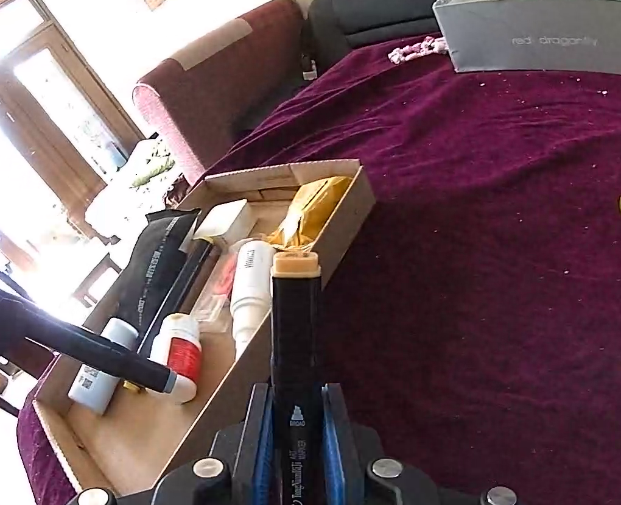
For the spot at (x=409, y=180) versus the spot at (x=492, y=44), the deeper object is the spot at (x=492, y=44).
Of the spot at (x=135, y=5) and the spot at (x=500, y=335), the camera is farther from the spot at (x=135, y=5).
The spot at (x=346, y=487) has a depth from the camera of 7 cm.
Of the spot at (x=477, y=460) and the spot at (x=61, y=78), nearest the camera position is the spot at (x=477, y=460).
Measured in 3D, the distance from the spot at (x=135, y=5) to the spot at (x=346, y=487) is 294 cm.
